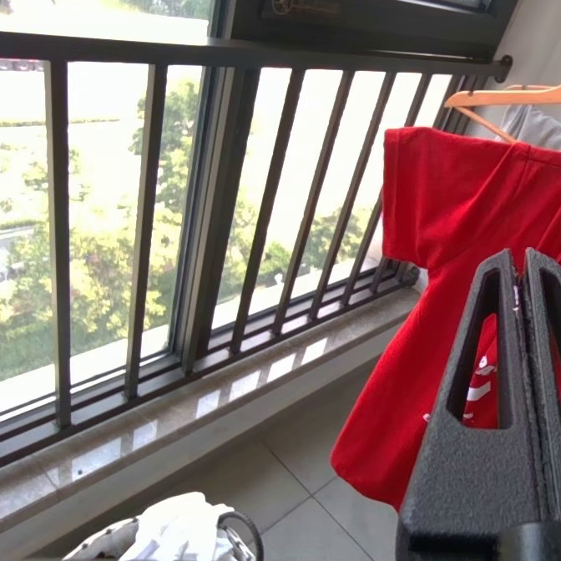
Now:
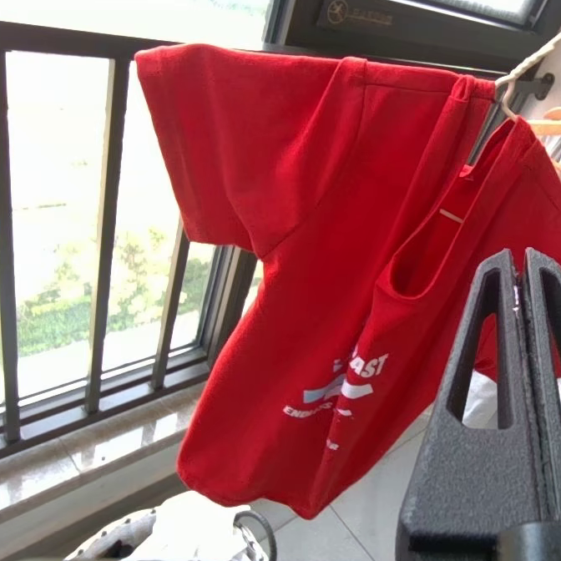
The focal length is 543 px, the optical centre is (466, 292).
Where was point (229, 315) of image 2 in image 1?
[200, 318]
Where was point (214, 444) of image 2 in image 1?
moved
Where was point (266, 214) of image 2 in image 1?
moved
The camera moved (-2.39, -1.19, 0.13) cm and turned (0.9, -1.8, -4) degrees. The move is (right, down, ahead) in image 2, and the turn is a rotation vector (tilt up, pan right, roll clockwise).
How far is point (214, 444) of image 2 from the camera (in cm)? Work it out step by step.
Same point in image 1: it moved, so can't triangulate
Depth by eye ~ 55.9 cm
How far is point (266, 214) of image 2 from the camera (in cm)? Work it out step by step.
Same point in image 1: it moved, so can't triangulate
Depth by eye ~ 41.9 cm
